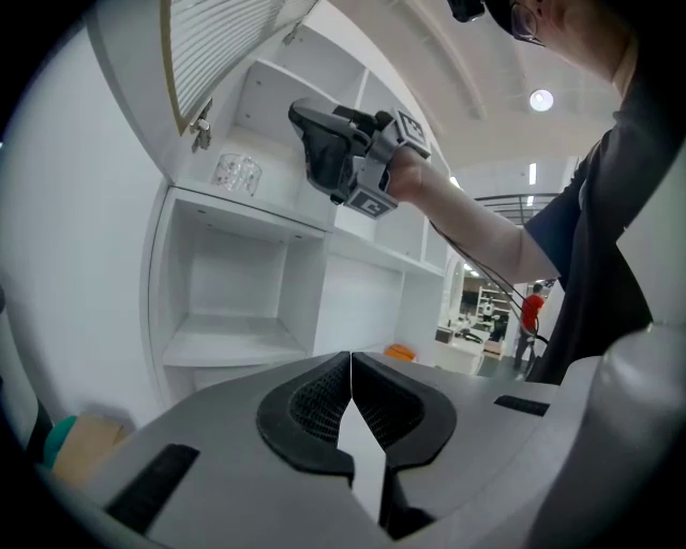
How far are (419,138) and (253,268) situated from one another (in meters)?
0.474

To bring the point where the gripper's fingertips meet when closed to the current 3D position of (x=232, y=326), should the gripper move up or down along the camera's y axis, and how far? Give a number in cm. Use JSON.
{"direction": "down", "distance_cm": 7.2}

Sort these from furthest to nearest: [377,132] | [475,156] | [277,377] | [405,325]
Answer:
[475,156] > [405,325] > [377,132] > [277,377]

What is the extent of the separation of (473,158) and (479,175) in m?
0.501

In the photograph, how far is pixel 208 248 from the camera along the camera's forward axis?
0.345m

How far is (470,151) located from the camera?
3.072 meters

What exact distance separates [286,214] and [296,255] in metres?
0.162

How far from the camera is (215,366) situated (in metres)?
0.196

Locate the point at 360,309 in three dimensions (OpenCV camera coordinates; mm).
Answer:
(67, 161, 729)

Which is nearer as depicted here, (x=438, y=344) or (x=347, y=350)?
(x=347, y=350)

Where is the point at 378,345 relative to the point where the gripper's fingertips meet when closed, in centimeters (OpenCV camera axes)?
(17.1, 33.8, 72.3)

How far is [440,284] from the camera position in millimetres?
757

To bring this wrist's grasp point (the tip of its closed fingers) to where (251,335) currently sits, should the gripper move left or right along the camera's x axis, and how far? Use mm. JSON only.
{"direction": "left", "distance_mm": 215}

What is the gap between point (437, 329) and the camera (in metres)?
1.224

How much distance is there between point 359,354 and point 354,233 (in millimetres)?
605

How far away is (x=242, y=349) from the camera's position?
25.2cm

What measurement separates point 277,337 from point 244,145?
0.549 m

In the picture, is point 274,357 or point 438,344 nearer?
point 274,357

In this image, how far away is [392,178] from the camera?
190mm

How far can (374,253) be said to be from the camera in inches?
18.46

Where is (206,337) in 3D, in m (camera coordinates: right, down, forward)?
(-0.272, 0.123, 0.247)

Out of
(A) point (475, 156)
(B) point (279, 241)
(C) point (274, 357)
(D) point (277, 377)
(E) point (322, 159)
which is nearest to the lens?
(D) point (277, 377)

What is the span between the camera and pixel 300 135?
0.179 metres

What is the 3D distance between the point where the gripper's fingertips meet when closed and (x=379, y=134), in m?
0.220

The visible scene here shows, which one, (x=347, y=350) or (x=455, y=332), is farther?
(x=455, y=332)

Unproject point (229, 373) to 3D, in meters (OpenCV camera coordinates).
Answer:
(-0.356, 0.306, 0.388)

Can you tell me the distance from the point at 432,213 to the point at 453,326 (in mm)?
1604
